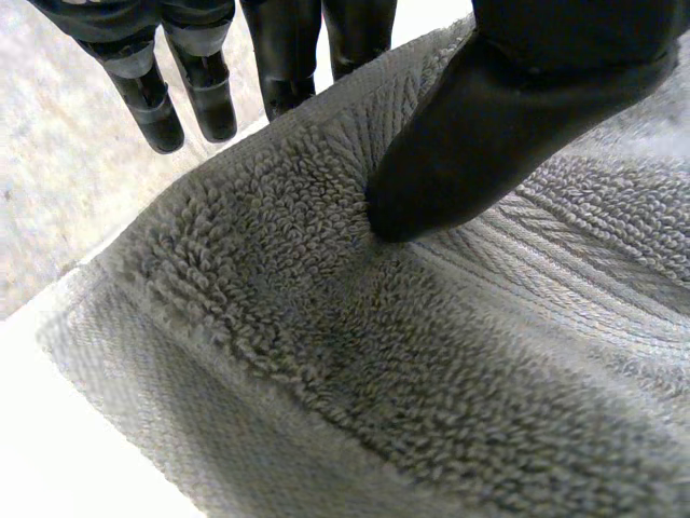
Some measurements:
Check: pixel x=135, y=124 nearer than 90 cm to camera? yes
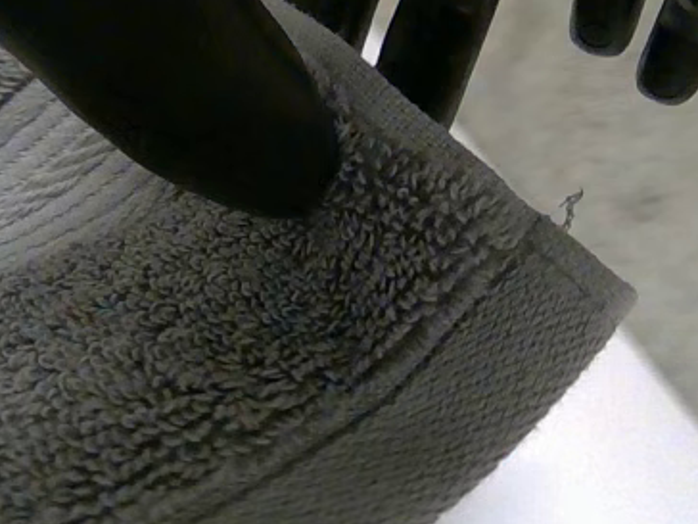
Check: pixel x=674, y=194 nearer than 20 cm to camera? no
